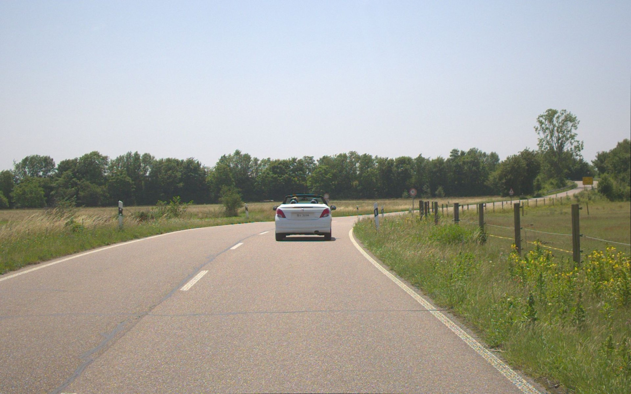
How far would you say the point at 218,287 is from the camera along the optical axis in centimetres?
1675

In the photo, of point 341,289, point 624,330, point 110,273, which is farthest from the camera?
point 110,273

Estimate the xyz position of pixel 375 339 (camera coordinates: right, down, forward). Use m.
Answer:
(0.62, 1.45, 11.25)

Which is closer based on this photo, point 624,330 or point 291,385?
point 291,385

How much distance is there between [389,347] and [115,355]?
2573mm

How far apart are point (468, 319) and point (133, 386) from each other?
17.3 feet

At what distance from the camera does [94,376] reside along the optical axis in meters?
8.97

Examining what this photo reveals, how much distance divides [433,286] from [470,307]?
2.61 meters

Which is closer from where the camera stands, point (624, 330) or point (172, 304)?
point (624, 330)

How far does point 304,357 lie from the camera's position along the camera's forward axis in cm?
998

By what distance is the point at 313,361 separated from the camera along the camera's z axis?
31.9ft

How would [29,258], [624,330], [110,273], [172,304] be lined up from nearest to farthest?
[624,330]
[172,304]
[110,273]
[29,258]

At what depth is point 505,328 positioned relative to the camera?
1084 centimetres

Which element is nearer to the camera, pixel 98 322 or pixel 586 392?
pixel 586 392

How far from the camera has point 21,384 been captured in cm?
856

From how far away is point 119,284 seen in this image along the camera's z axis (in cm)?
1745

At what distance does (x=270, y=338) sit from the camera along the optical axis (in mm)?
11276

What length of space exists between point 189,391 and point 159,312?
210 inches

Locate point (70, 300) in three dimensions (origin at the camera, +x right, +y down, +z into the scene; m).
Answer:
(-3.23, 1.43, 14.96)

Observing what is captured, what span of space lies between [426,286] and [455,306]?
9.38ft

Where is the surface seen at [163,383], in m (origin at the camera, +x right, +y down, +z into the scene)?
(-1.15, 1.44, 8.58)

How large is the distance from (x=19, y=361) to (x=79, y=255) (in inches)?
607

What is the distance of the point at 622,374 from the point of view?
318 inches
